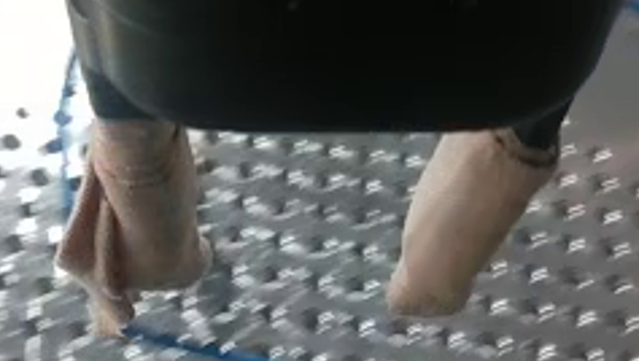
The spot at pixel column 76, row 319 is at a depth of 24.7 centimeters.
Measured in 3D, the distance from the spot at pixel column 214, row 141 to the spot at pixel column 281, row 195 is 3.4 centimeters.
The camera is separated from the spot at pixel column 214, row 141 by 29.8 centimeters.
